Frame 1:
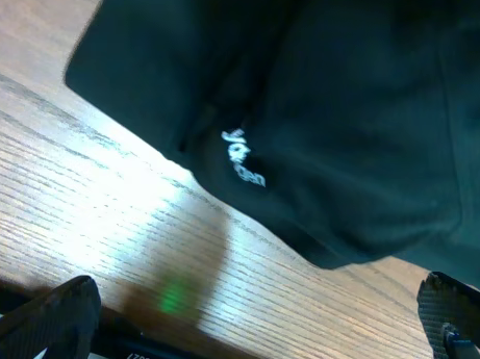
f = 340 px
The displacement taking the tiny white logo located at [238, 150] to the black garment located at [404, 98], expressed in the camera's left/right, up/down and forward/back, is 9.6 centimeters to the right, 2.9 centimeters up and 0.3 centimeters back.
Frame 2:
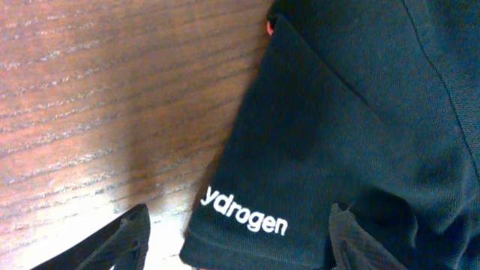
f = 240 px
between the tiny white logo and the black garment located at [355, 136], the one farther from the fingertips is the black garment.
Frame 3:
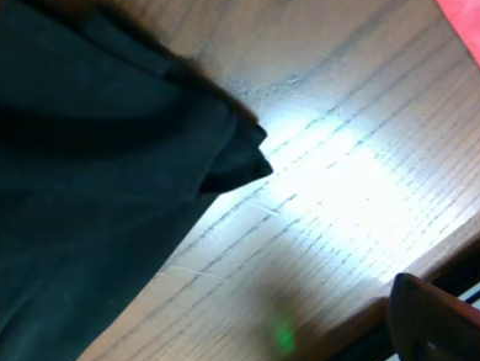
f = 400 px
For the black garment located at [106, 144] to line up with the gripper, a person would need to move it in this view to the right.
